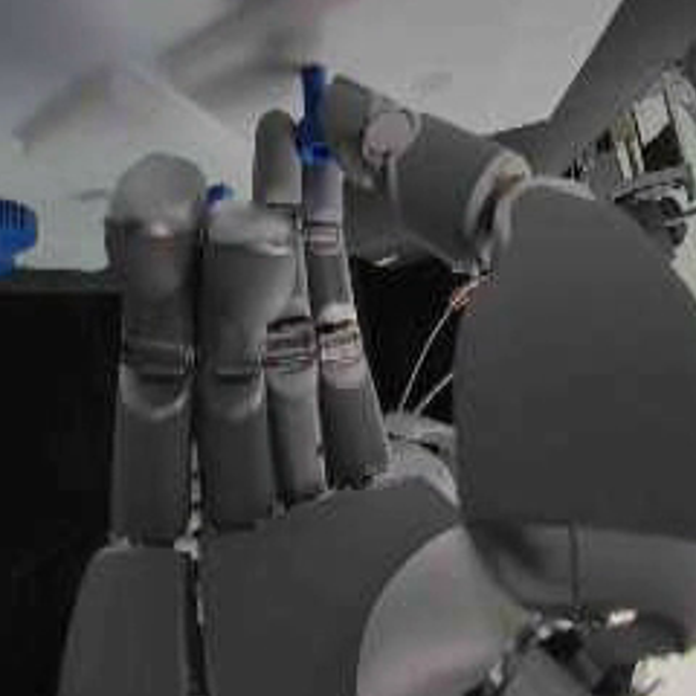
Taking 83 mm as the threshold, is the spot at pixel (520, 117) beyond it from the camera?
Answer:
Yes.
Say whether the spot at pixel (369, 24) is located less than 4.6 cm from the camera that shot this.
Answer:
No.
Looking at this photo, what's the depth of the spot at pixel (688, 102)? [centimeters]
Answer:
189.9 cm.
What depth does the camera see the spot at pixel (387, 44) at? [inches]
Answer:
4.3 in.
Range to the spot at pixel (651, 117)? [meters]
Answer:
1.957 m.
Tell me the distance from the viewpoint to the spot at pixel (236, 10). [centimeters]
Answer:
8.4 cm.
